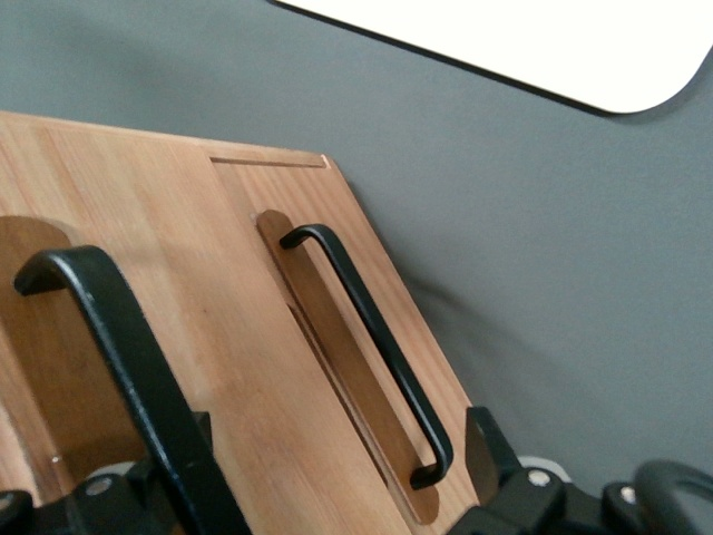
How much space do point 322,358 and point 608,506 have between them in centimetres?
16.9

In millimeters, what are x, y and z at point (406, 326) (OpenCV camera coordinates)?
(35, 46, 340)

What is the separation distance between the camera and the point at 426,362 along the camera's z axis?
1.103 ft

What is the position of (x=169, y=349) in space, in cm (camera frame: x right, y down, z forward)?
(-7.8, 3.3, 17.4)

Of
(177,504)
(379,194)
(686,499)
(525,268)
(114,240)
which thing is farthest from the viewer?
(379,194)

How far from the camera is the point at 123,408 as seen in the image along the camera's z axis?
147mm

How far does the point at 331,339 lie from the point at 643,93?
0.813 feet

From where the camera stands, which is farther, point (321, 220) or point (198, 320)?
point (321, 220)

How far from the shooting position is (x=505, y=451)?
109 millimetres

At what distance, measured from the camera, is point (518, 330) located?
0.337 metres

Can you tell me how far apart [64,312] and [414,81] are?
0.956 ft

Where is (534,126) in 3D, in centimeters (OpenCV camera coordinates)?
(12.3, -10.1, 30.5)

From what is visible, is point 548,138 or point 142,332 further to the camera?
point 548,138

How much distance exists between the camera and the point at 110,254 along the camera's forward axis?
0.175 metres

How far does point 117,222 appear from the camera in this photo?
18.4cm

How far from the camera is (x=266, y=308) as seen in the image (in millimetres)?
226

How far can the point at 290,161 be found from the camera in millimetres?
325

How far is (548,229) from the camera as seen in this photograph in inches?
12.32

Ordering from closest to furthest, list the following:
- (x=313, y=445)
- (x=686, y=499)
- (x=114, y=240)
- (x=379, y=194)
1. (x=686, y=499)
2. (x=114, y=240)
3. (x=313, y=445)
4. (x=379, y=194)

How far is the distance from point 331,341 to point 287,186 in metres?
0.118

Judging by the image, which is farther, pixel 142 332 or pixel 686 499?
pixel 142 332

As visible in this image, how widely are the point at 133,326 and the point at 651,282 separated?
311 millimetres

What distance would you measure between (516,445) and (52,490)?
0.328 meters
